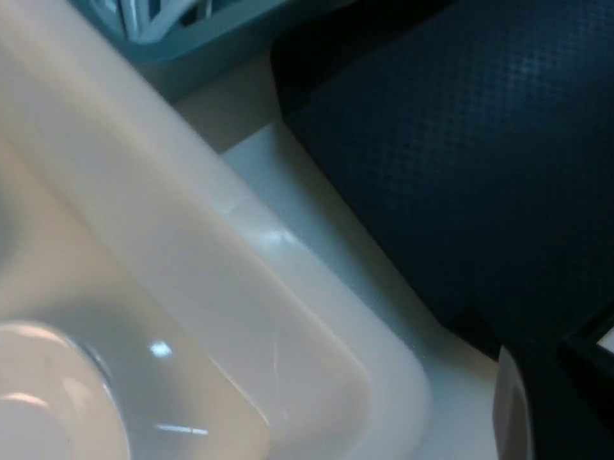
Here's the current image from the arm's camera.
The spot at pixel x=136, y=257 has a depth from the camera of 331 millimeters.
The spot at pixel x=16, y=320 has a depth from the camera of 336 millimeters.
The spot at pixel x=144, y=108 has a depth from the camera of 240 millimeters.
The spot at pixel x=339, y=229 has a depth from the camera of 399 millimeters.
